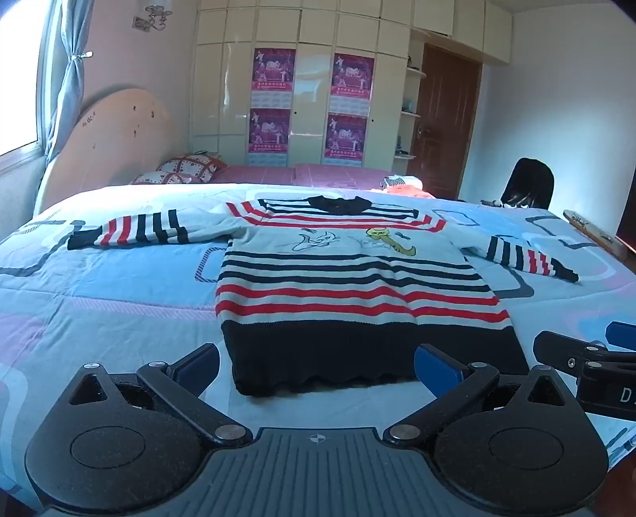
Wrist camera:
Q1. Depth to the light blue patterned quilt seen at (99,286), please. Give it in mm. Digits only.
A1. 351

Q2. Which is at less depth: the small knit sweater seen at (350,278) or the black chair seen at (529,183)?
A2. small knit sweater

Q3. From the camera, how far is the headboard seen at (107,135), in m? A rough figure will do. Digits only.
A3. 1.13

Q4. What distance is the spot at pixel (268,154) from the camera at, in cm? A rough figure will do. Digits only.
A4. 276

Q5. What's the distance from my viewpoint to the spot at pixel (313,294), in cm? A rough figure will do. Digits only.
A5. 40

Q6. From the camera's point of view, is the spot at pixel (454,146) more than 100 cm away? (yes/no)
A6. yes

